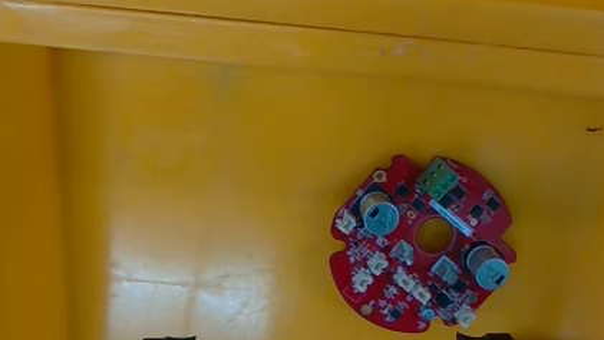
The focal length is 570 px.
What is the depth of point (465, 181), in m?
0.272
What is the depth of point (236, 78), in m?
0.260
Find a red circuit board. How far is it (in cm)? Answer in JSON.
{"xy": [393, 281], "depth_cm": 27.6}
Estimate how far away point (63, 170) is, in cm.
27.3
